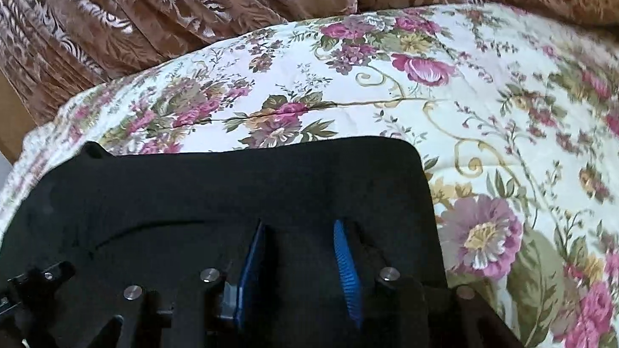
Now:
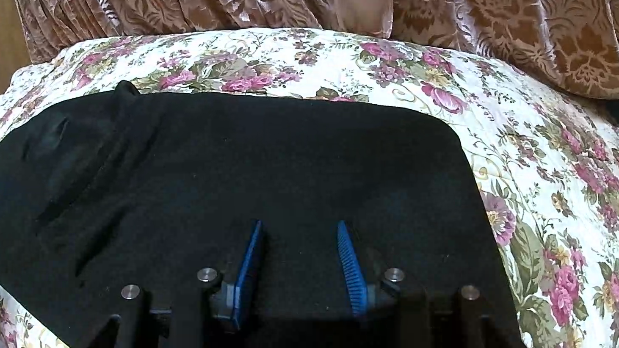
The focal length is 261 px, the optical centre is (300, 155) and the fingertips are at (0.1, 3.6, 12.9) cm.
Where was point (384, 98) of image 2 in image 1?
[343, 91]
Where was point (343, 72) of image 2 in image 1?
[299, 69]
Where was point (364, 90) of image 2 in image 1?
[319, 86]
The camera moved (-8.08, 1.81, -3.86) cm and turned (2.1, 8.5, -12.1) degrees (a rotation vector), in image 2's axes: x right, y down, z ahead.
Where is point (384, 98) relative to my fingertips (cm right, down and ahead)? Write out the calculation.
Match in image 1: (343, 91)
Lens distortion: small
Corrected for the turn = (343, 91) rotated by (-2.1, -8.5, 12.1) degrees = (315, 108)
Disparity in x = 315 − 384 = -69 px
Pixels from centre = 315 − 300 = 15 px
Depth = (focal length × move right − pixels from centre × move ahead) ÷ disparity = (261 × (-8.08) − 15 × (-3.86)) ÷ (-69) = (-2108.88 − (-57.9)) ÷ (-69) = -2050.98 ÷ (-69) = 29.7 cm
Right of the camera ≈ 10.1 cm
Down from the camera ≈ -6.9 cm
From the fingertips = (right, down, depth) − fingertips = (10.1, -6.9, 29.7) − (0.1, 3.6, 12.9) = (10.0, -10.5, 16.8) cm
Between the fingers? no
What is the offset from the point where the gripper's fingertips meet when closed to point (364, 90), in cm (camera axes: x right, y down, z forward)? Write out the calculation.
Match in image 1: (319, 86)
Lens distortion: small
Corrected for the turn = (319, 86) rotated by (-2.1, -8.5, 12.1) degrees = (293, 98)
Disparity in x = 293 − 364 = -71 px
Pixels from centre = 293 − 300 = -7 px
Depth = (focal length × move right − pixels from centre × move ahead) ÷ disparity = (261 × (-8.08) − (-7) × (-3.86)) ÷ (-71) = (-2108.88 − 27.02) ÷ (-71) = -2135.9 ÷ (-71) = 30.1 cm
Right of the camera ≈ 7.7 cm
Down from the camera ≈ -7.8 cm
From the fingertips = (right, down, depth) − fingertips = (7.7, -7.8, 30.1) − (0.1, 3.6, 12.9) = (7.6, -11.4, 17.2) cm
Between the fingers? no
